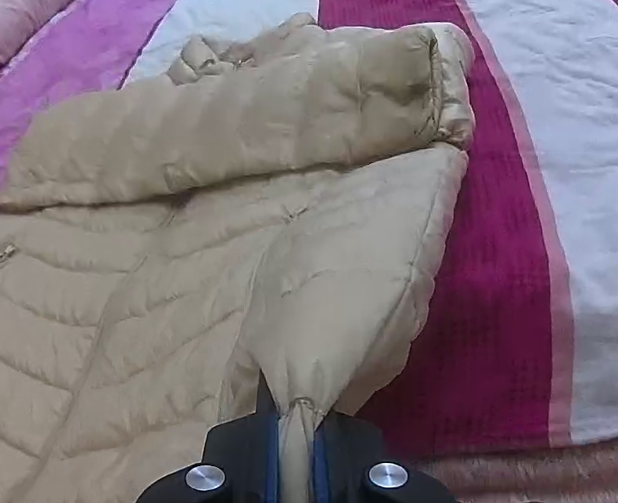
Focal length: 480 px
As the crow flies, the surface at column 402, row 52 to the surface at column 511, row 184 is 12.1 cm.
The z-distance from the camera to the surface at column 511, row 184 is 32.0 cm.
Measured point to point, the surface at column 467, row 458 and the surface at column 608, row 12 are 51.8 cm apart.
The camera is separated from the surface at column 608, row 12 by 43.9 cm.
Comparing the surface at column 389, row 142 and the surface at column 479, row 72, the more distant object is the surface at column 479, row 72.
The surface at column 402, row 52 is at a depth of 32.1 cm.
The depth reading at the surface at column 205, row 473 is 7.7 cm.
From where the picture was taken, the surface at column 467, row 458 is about 24.1 cm away.
